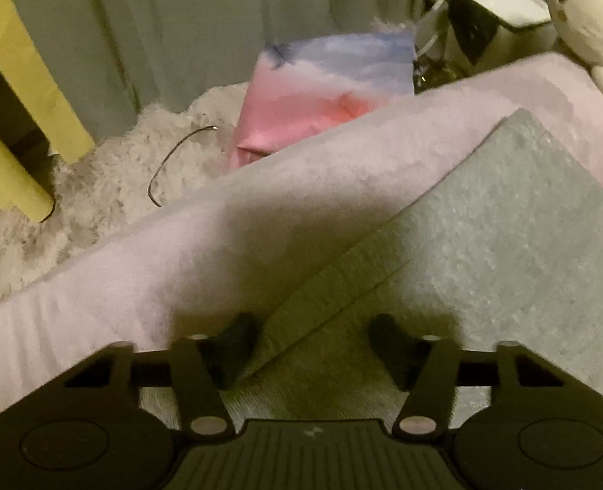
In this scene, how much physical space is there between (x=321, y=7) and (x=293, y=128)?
0.378 meters

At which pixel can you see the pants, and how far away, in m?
(513,240), 0.171 m

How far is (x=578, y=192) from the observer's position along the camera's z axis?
178 mm

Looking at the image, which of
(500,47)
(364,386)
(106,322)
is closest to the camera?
(364,386)

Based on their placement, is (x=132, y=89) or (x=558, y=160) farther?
(x=132, y=89)

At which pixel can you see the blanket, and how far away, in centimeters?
[118,259], 20.2 centimeters

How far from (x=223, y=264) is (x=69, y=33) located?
0.623 metres

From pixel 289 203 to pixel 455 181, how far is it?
0.332ft

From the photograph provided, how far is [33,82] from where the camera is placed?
0.488 meters

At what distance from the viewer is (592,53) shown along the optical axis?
0.222 meters

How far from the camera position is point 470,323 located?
0.152 meters

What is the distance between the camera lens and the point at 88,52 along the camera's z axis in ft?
1.702

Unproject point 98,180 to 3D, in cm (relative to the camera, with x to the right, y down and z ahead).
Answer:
(-50.0, -15.6, 75.3)

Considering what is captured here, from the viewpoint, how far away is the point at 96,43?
512 mm

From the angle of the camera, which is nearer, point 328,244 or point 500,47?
point 328,244

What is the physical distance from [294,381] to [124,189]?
74.8 cm

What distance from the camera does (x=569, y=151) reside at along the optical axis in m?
0.201

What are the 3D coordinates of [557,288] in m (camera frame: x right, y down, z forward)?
(0.138, 0.024, 0.154)

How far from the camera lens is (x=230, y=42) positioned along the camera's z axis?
26.01 inches
